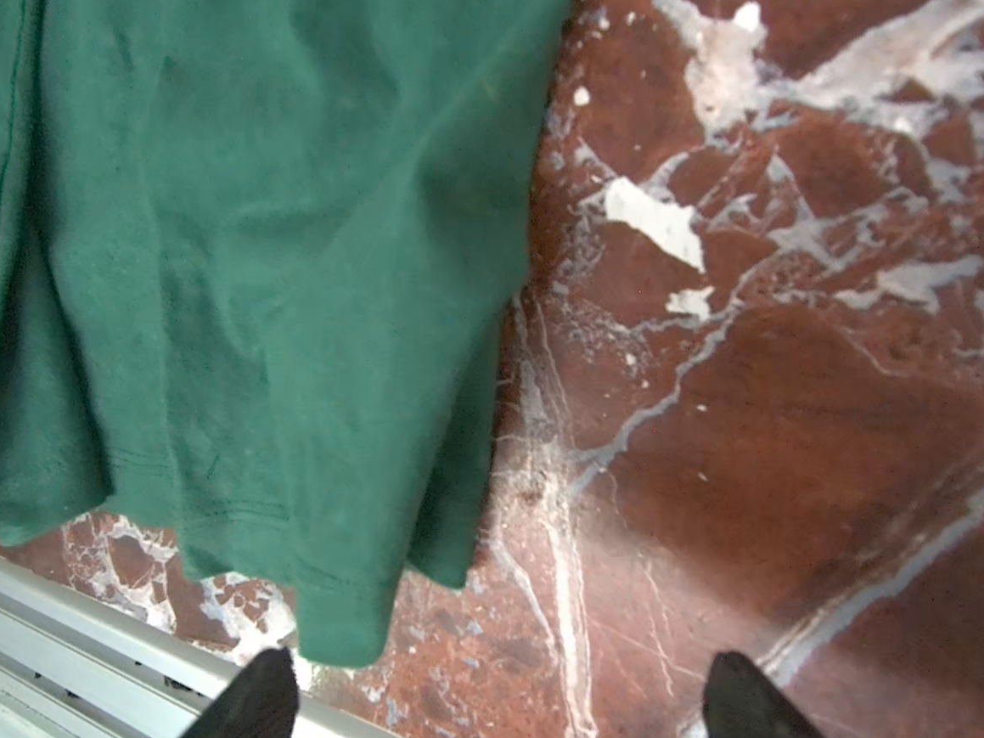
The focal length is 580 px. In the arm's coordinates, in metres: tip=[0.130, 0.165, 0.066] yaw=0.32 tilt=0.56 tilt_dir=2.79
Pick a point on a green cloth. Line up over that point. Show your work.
Green cloth: pixel (233, 39)
Spot straight below the gripper: (587, 531)
Error right in the image ≈ -0.107 m
Error up in the image ≈ 0.125 m
Image right, in the arm's axes = (cos(yaw), sin(yaw)) = (cos(0.32), sin(0.32)) = (0.949, 0.315)
Image up, in the arm's axes = (-sin(yaw), cos(yaw)) = (-0.315, 0.949)
Move = error right × image right + error up × image up = -0.107 × (0.949, 0.315) + 0.125 × (-0.315, 0.949) = (-0.141, 0.085) m
Goal = tip + move = (0.130, 0.165) + (-0.141, 0.085) = (-0.011, 0.250) m
Length of the move = √((-0.141)² + 0.085²) = 0.165 m
Lined up before the move (within 0.02 m)? 0.165 ≥ 0.02, so no
